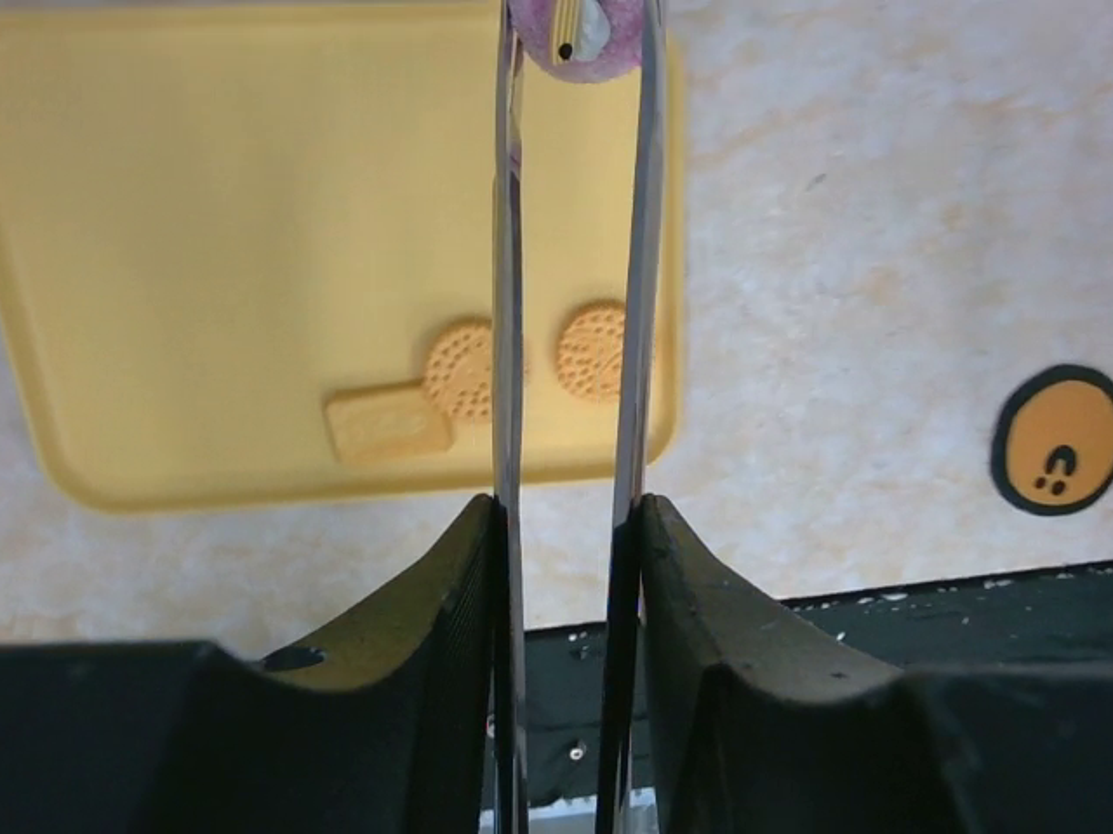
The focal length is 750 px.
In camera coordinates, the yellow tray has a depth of 32.6 cm.
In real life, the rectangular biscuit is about 5.5 cm long.
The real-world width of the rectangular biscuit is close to 3.8 cm.
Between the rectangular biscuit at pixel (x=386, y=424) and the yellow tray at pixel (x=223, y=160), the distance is 13.7 cm.
